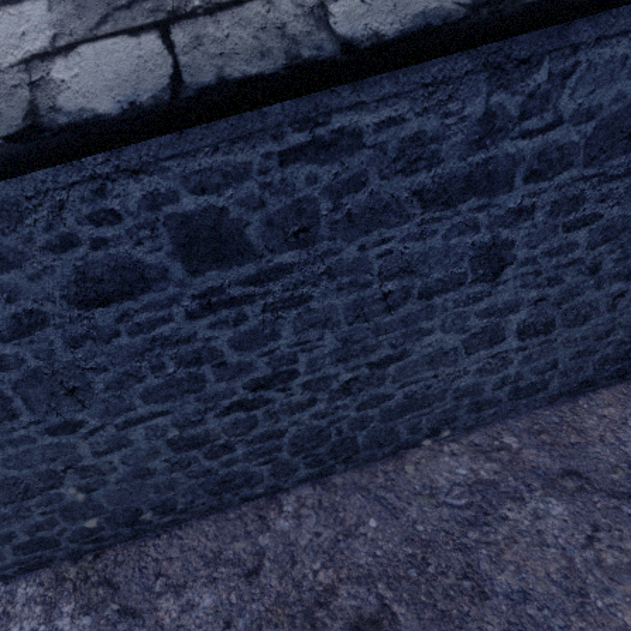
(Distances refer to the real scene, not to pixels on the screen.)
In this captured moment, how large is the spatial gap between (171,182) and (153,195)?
4.2 inches

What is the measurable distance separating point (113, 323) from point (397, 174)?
169 cm

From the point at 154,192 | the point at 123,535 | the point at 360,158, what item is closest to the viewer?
the point at 154,192

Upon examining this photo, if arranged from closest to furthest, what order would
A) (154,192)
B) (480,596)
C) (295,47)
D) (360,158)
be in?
(295,47) < (154,192) < (360,158) < (480,596)

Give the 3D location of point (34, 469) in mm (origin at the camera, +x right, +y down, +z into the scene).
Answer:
(-1771, 959, 2734)

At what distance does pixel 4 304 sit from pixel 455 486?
3.07 meters

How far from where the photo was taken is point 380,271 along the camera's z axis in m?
2.64

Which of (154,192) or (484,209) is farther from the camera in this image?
(484,209)

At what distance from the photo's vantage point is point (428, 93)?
7.04 feet

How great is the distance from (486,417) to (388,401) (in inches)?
35.1

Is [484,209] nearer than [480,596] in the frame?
Yes

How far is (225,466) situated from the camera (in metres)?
3.20

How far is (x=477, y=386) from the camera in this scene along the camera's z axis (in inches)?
136

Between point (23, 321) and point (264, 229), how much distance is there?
4.37ft

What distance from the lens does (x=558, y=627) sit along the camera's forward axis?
107 inches

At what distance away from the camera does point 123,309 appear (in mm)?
2304

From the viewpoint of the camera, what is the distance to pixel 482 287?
115 inches

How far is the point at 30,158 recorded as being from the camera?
1.64 m

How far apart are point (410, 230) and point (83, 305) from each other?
1.80 metres

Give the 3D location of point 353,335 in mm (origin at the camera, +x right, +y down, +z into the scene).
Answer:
(220, 108, 2855)

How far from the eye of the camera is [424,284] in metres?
2.79

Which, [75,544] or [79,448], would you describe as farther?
[75,544]

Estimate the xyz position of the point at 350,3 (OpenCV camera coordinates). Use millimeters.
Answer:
(141, -1286, 1787)
